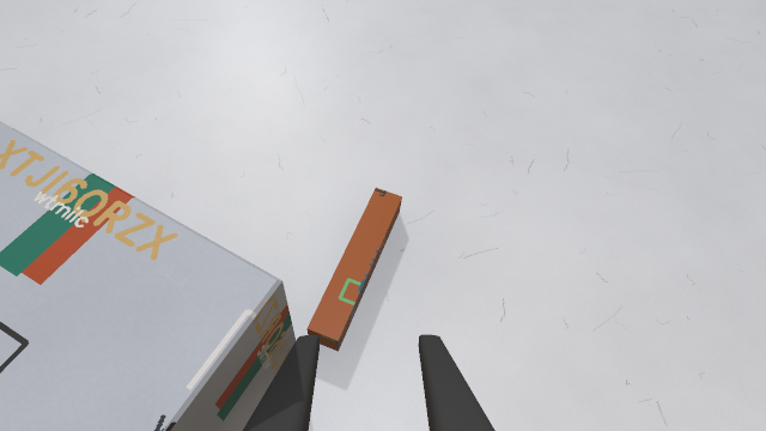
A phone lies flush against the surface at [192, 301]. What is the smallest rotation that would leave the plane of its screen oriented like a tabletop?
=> 0 deg
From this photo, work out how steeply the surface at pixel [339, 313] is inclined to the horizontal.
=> 0 deg
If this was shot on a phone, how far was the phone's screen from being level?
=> 33 deg
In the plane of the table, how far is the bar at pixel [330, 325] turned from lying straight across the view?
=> 69 deg
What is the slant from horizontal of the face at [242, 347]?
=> 90 deg
